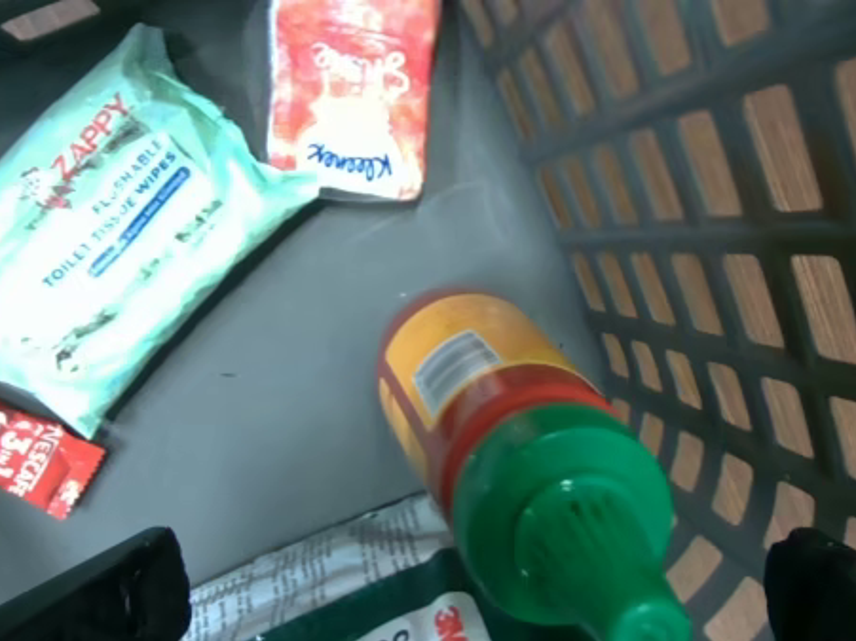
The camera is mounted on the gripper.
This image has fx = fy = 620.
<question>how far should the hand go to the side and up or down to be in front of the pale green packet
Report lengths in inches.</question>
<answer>Left 5.5 in, then up 0.2 in</answer>
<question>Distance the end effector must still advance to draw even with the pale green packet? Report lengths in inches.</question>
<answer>Around 4.8 in</answer>
